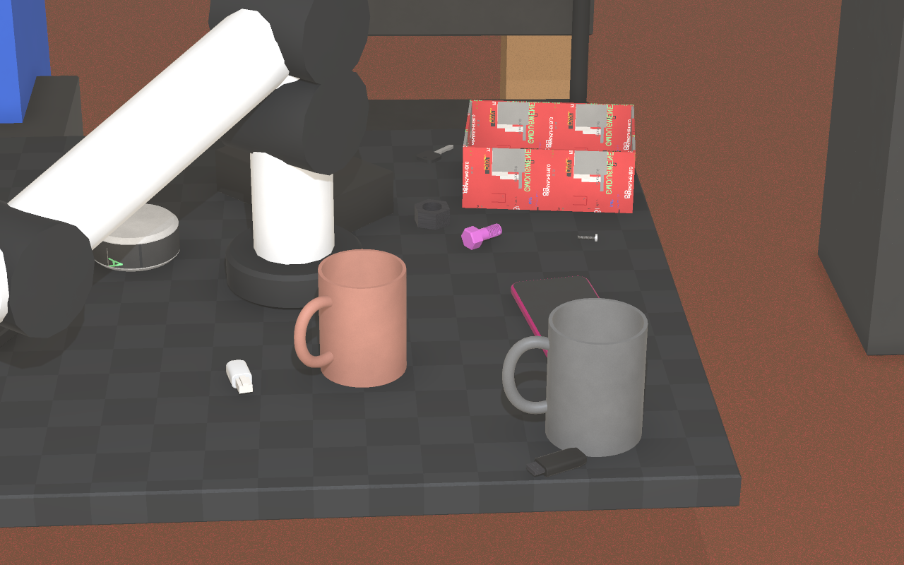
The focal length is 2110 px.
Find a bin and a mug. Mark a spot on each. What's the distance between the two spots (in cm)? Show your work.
Bin: pixel (546, 167), depth: about 209.7 cm
Mug: pixel (589, 376), depth: about 167.0 cm
Gap across the image: about 18.8 cm
Depth gap = 209.7 - 167.0 = 42.7 cm
Total distance = sqrt(gap across the image^2 + depth gap^2) = sqrt(18.8^2 + 42.7^2) = 46.7 cm
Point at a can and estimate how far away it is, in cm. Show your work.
Location: (141, 241)
Opposite edges: (115, 269), (175, 216)
Apparent span = sqrt((175 - 115)^2 + (269 - 216)^2) = 80 px
True span: about 7.7 cm
Distance = focal length * true span / apparent span = 2110 * 7.7 / 80 = 203.1 cm
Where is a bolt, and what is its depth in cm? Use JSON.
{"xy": [479, 236], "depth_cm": 203.3}
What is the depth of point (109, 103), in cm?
462.4
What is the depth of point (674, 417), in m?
1.759
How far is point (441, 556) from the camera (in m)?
3.087
